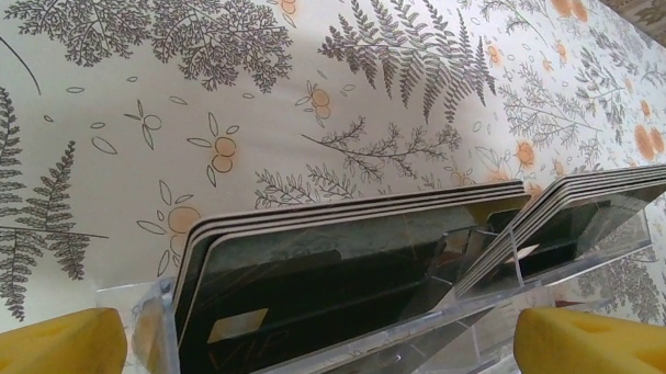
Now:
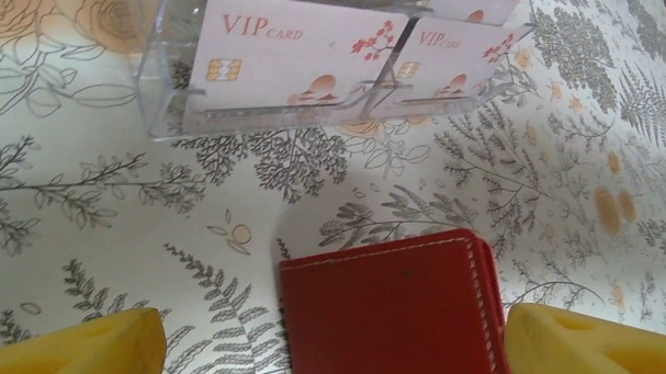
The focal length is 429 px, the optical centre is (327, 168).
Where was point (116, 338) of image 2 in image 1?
on the gripper
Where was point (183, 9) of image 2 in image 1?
out of view
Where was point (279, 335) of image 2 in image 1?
out of view
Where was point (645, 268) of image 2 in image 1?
out of view
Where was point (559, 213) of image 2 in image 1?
out of view
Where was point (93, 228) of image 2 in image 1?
out of view
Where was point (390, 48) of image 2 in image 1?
out of view
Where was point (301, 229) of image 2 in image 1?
out of view
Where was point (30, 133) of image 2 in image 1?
out of view
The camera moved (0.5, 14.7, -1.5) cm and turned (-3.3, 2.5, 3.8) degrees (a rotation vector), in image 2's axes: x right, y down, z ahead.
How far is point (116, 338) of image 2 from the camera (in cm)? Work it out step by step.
In image 1: it moves with the camera, so can't triangulate
Depth ≈ 7.5 cm
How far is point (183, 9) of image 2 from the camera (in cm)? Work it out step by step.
In image 1: out of view, so can't triangulate
Depth ≈ 12.3 cm
